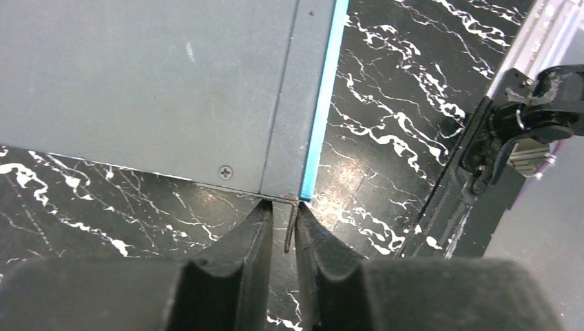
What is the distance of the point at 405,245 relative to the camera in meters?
0.455

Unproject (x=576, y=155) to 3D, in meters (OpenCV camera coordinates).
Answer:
(0.499, -0.022, 0.507)

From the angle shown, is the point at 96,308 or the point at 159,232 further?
the point at 159,232

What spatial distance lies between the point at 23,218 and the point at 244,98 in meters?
0.440

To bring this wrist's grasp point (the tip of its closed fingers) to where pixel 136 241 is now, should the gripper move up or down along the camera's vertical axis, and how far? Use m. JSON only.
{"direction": "down", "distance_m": 0.082}

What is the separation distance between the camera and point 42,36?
115 mm

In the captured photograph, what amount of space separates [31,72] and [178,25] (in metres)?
0.060

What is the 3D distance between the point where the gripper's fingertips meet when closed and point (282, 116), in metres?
0.050

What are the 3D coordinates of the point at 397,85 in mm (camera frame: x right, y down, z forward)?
(177, -132, 476)

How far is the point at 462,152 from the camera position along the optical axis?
18.94 inches

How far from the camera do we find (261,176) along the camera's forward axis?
0.375 ft

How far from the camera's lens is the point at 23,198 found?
391 mm

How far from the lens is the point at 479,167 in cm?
47.7

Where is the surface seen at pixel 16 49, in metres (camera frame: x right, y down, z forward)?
(-0.106, -0.046, 0.116)

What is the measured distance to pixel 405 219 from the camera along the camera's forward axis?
45.7cm

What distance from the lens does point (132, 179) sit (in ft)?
1.349

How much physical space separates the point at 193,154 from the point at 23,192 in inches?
16.59

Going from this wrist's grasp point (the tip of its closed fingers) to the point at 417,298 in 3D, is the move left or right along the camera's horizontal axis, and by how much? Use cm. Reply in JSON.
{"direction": "right", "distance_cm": 1.6}

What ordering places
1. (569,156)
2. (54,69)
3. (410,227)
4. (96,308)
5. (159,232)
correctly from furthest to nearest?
(569,156) > (410,227) > (159,232) > (54,69) > (96,308)

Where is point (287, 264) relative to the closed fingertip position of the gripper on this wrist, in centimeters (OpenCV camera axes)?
(0.4, 12.0, 27.8)

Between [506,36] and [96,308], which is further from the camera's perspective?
[506,36]

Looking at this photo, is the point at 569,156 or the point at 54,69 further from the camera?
the point at 569,156

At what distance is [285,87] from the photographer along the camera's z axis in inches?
4.61

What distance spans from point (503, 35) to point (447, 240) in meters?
0.369

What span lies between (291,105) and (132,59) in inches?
2.54

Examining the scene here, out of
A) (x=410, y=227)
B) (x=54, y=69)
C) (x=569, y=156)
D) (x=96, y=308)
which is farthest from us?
(x=569, y=156)

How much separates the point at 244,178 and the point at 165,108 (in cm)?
4.1
